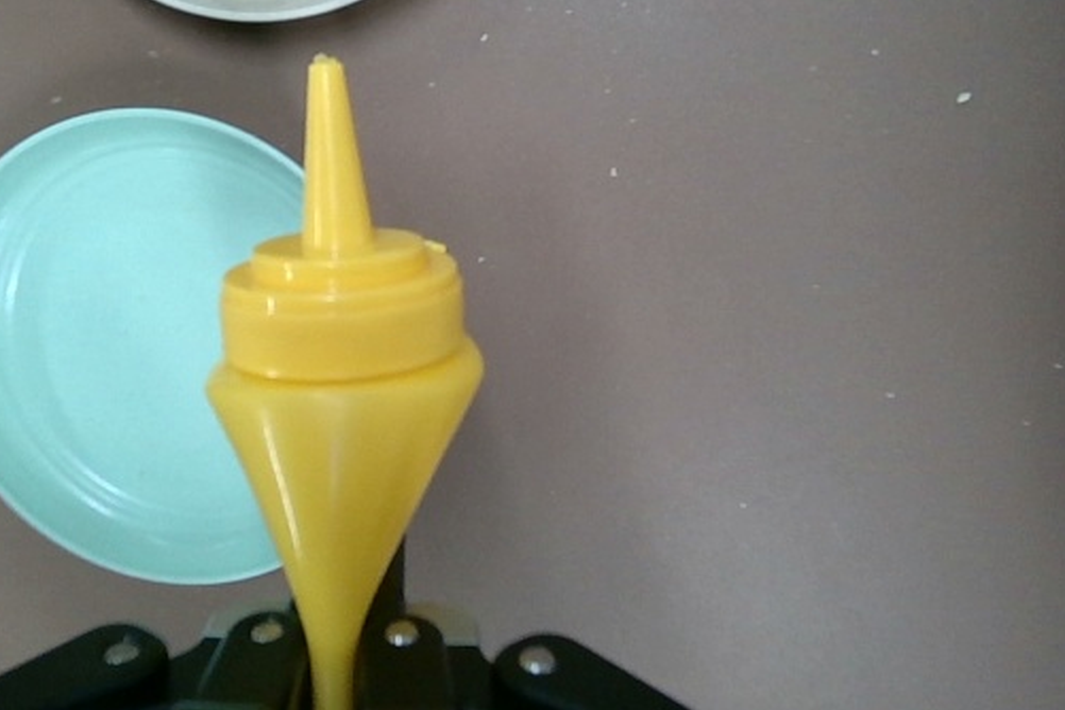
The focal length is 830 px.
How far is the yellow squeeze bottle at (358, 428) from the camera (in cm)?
12.7
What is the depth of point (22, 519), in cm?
38.6
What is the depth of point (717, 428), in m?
0.330
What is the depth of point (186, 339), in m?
0.349
